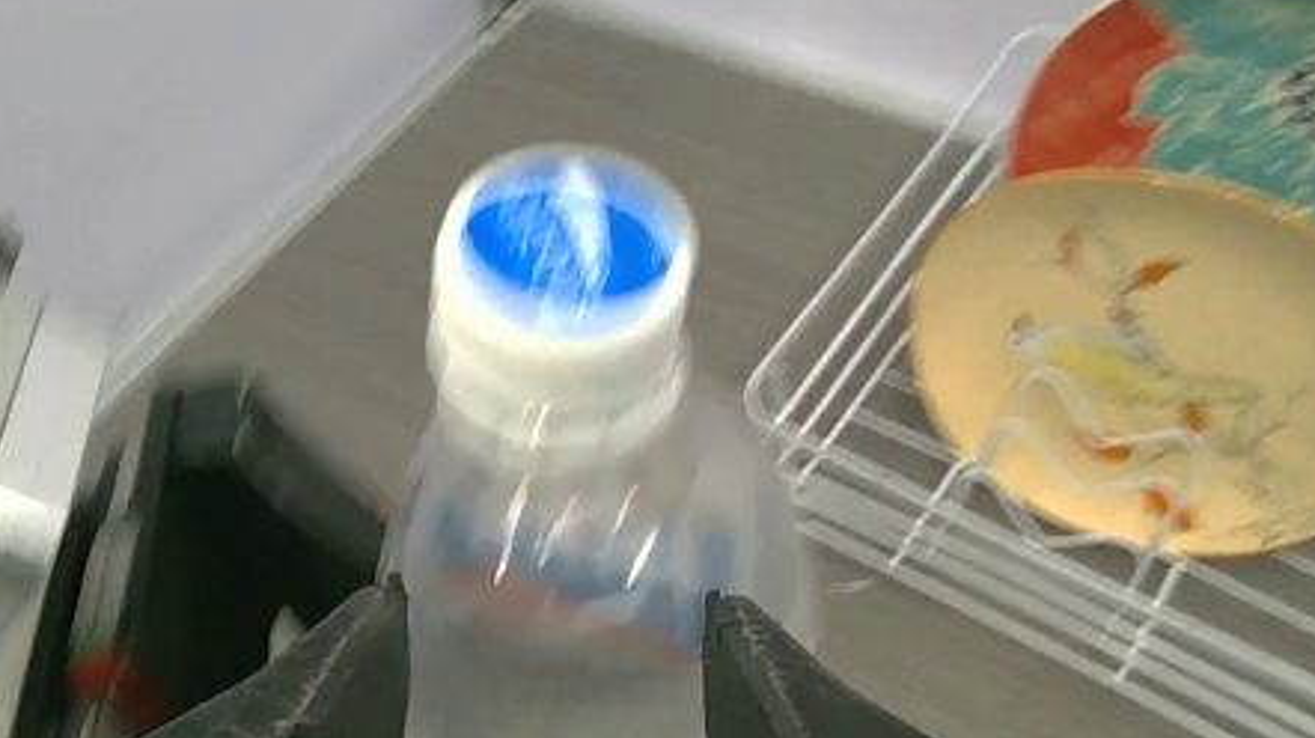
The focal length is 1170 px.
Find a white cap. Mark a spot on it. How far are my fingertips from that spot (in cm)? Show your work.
Where the fingertips would meet: at (550, 624), depth ≈ 14.9 cm
White cap: at (563, 245), depth ≈ 12.5 cm
Forward = object depth - fingertip depth = 12.5 - 14.9 = -2.4 cm
Right of the fingertips ≈ 0.2 cm
Down from the fingertips ≈ -4.3 cm
Straight-line distance = sqrt(forward^2 + right^2 + down^2) = sqrt((-2.4)^2 + 0.2^2 + (-4.3)^2) = 4.9 cm
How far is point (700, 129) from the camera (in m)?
0.772
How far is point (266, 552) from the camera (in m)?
0.204
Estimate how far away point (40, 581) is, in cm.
12.6
